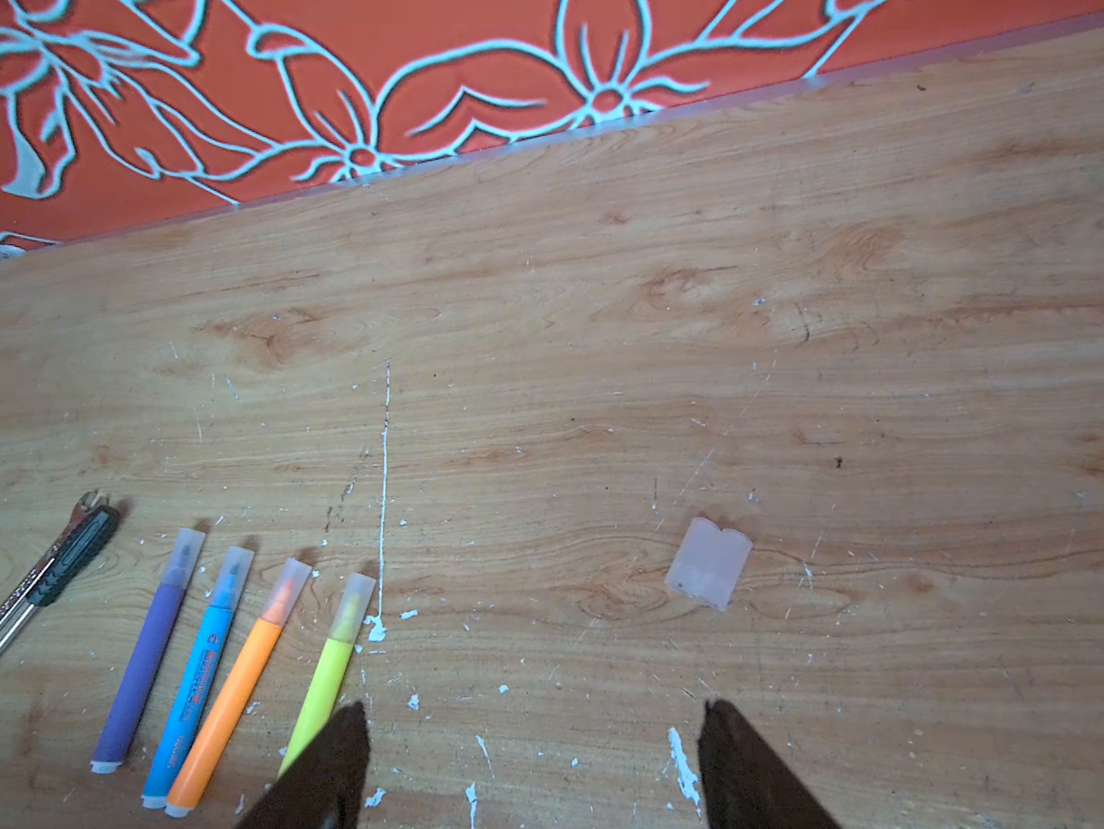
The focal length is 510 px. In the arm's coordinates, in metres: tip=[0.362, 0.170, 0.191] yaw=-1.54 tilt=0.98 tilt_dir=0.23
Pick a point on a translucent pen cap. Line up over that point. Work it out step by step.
Translucent pen cap: pixel (297, 571)
Spot straight below the gripper: (632, 723)
Gap right in the image ≈ -0.197 m
Gap up in the image ≈ 0.078 m
Image right, in the arm's axes = (cos(yaw), sin(yaw)) = (cos(-1.54), sin(-1.54)) = (0.031, -1.000)
Image up, in the arm's axes = (-sin(yaw), cos(yaw)) = (1.000, 0.031)
Move = gap right × image right + gap up × image up = -0.197 × (0.031, -1.000) + 0.078 × (1.000, 0.031) = (0.072, 0.199) m
Target = tip + move = (0.362, 0.170) + (0.072, 0.199) = (0.434, 0.369) m
Distance to move = √(0.072² + 0.199²) = 0.212 m
Already lined up (within 0.02 m)? 0.212 ≥ 0.02, so no
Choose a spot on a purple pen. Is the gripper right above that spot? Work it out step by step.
Purple pen: pixel (125, 713)
Spot straight below the gripper: (632, 723)
Gap right in the image ≈ -0.298 m
Gap up in the image ≈ 0.006 m
Image right, in the arm's axes = (cos(yaw), sin(yaw)) = (cos(-1.54), sin(-1.54)) = (0.031, -1.000)
Image up, in the arm's axes = (-sin(yaw), cos(yaw)) = (1.000, 0.031)
Move = gap right × image right + gap up × image up = -0.298 × (0.031, -1.000) + 0.006 × (1.000, 0.031) = (-0.003, 0.298) m
Target = tip + move = (0.362, 0.170) + (-0.003, 0.298) = (0.359, 0.468) m
Distance to move = √((-0.003)² + 0.298²) = 0.298 m
Lined up (within 0.02 m)? 0.298 ≥ 0.02, so no
